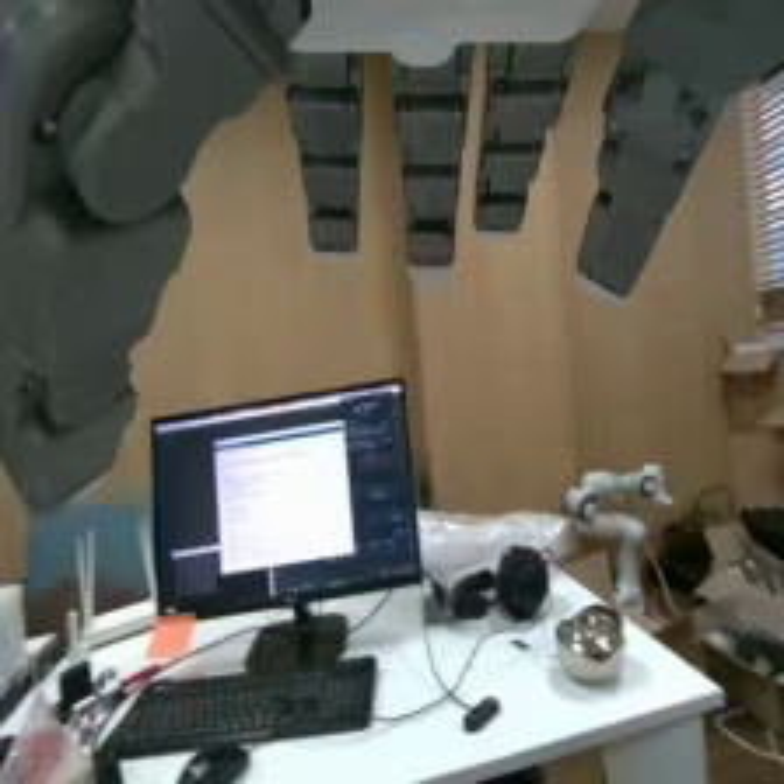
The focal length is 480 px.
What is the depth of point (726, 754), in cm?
162.8
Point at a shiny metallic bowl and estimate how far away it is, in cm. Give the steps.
Location: (593, 642)
Edge pixels: (558, 644), (621, 644)
Apparent size = 621 − 558 = 63 px
Real size ≈ 9.9 cm
Distance = focal length × real size ÷ apparent size = 480 × 9.9 ÷ 63 = 75.4 cm
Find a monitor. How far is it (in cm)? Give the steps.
Location: (292, 502)
Edge pixels: (156, 542), (413, 515)
Apparent size = √((413 − 156)² + (542 − 515)²) = 258 px
Real size ≈ 53.9 cm
Distance = focal length × real size ÷ apparent size = 480 × 53.9 ÷ 258 = 100.3 cm
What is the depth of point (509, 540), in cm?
110.2
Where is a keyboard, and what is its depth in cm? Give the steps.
Location: (169, 715)
Edge pixels: (125, 722), (371, 691)
Apparent size = √((371 − 125)² + (722 − 691)²) = 248 px
Real size ≈ 43.3 cm
Distance = focal length × real size ÷ apparent size = 480 × 43.3 ÷ 248 = 83.8 cm
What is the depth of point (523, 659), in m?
0.855
